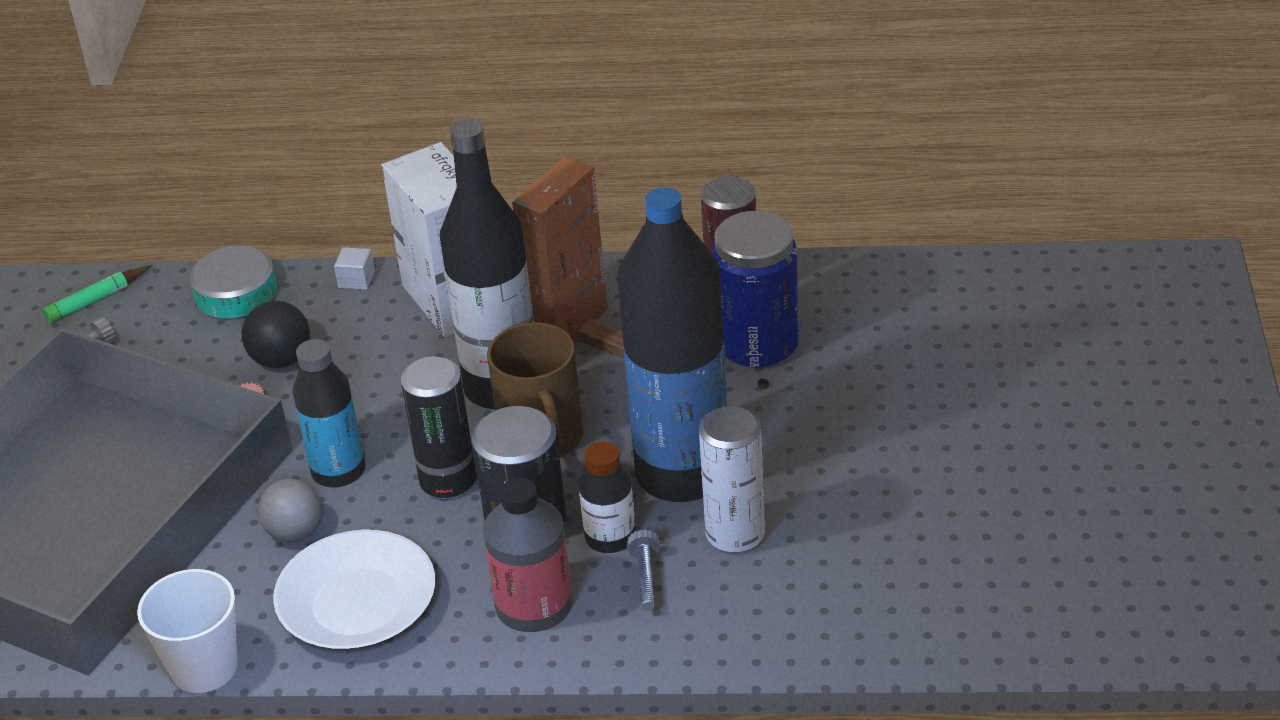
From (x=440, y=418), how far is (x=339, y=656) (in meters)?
0.228

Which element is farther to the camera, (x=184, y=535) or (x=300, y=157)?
(x=300, y=157)

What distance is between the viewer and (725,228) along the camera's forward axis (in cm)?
207.7

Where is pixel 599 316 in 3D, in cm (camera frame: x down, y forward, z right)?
(-4.4, 220.3, -4.1)

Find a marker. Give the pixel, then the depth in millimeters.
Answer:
(91,294), 2264 millimeters

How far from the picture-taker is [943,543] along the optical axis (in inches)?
76.32

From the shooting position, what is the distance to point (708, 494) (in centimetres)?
190.9

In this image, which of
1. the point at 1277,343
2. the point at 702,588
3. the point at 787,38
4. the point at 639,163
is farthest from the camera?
the point at 787,38

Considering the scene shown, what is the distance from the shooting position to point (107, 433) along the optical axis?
2.116 metres

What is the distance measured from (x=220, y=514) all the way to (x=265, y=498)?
0.206ft

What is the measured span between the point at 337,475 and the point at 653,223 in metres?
0.417

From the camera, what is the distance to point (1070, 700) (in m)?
1.812

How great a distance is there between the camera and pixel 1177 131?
354.1 centimetres

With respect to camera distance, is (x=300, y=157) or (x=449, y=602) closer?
(x=449, y=602)

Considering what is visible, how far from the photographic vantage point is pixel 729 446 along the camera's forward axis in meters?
1.859

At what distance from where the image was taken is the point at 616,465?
75.03 inches

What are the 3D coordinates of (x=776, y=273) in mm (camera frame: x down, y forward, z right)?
(-81, 2055, 127)

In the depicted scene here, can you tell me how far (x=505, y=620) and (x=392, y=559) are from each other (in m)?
0.128
